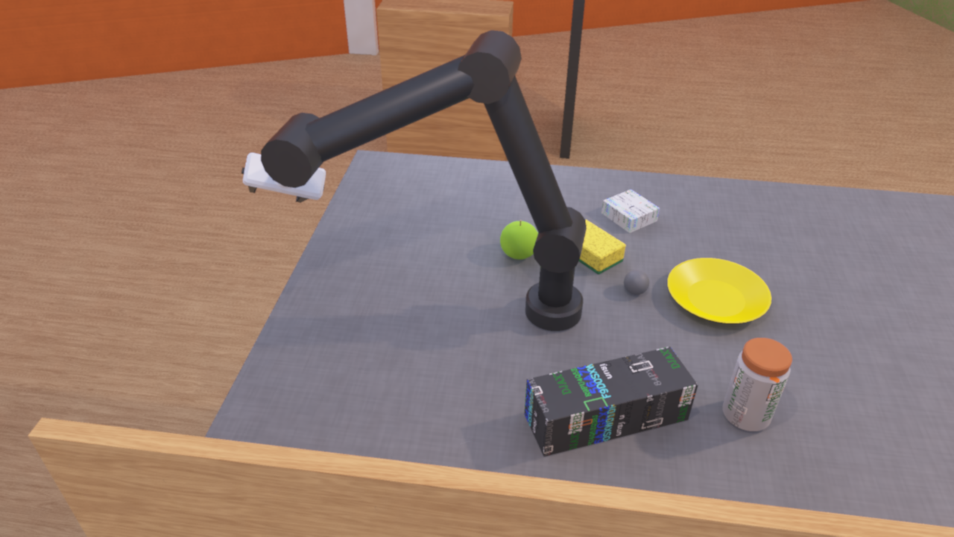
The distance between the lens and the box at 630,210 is 130 cm.
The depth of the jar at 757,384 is 90 cm.
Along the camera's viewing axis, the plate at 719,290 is 117 cm out.
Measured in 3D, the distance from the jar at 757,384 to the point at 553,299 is 31 cm.
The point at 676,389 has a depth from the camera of 92 cm.
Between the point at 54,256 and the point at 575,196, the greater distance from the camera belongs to the point at 54,256.
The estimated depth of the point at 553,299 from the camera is 108 cm.
